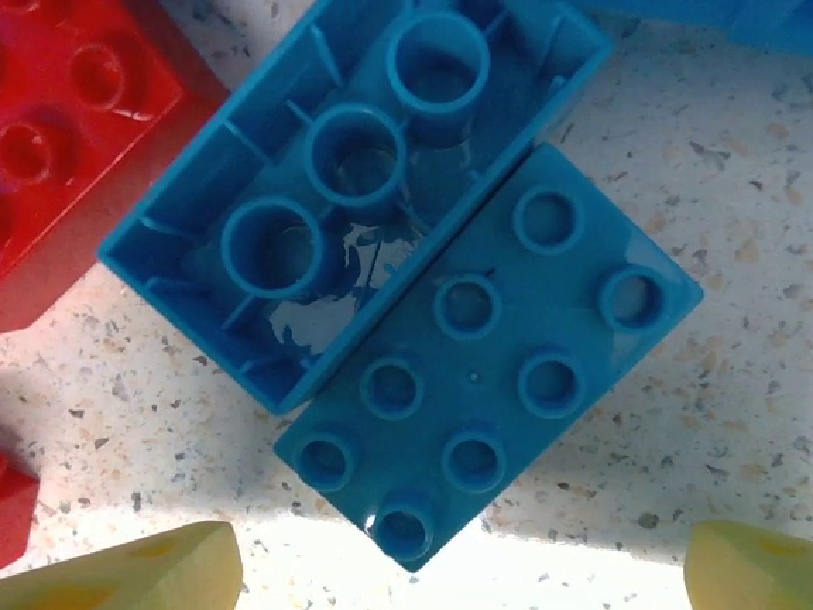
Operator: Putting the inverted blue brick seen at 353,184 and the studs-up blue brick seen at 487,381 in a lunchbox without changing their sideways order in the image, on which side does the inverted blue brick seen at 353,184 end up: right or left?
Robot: left
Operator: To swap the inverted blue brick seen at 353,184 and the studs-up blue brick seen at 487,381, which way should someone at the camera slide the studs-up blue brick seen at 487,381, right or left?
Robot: left
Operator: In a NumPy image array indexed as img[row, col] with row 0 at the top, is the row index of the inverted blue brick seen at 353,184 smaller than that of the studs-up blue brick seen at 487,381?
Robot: yes
